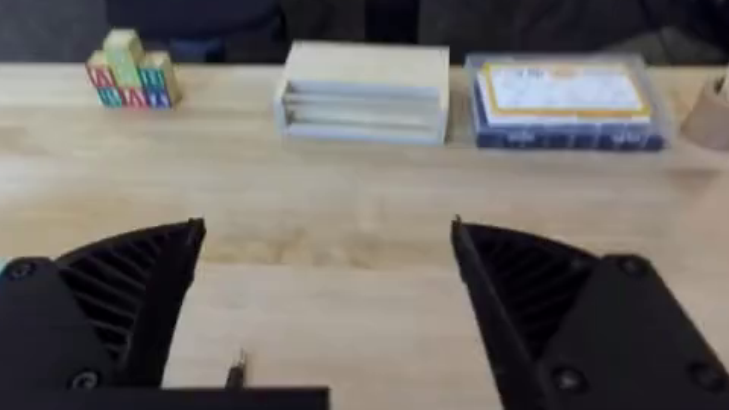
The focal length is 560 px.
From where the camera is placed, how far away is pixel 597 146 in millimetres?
598

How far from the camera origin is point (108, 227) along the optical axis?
53.0 cm

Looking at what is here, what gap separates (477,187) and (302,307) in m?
0.217

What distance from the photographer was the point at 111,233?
52.5cm

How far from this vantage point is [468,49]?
7.739ft

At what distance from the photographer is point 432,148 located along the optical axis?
608 millimetres

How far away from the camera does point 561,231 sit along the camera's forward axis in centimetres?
53.1

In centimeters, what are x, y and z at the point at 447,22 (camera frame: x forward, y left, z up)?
(251.5, -37.1, 83.0)

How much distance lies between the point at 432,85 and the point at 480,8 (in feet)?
7.205

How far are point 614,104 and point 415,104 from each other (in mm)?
205

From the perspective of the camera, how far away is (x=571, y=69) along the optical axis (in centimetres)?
64.0

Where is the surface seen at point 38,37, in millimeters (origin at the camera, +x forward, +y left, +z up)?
(2471, 1530, 789)

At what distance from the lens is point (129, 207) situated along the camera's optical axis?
21.55 inches

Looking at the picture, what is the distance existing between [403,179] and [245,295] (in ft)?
0.657

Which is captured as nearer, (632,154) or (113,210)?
(113,210)

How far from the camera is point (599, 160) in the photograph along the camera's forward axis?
59.5 cm

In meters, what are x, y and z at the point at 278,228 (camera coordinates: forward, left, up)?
(0.531, 0.083, -0.022)

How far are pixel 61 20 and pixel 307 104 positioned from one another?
2.537 meters

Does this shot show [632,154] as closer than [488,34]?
Yes

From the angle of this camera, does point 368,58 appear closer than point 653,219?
No

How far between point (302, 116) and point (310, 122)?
11 millimetres

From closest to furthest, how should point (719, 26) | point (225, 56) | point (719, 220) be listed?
point (719, 220)
point (225, 56)
point (719, 26)

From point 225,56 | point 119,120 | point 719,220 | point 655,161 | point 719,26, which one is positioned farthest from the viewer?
point 719,26
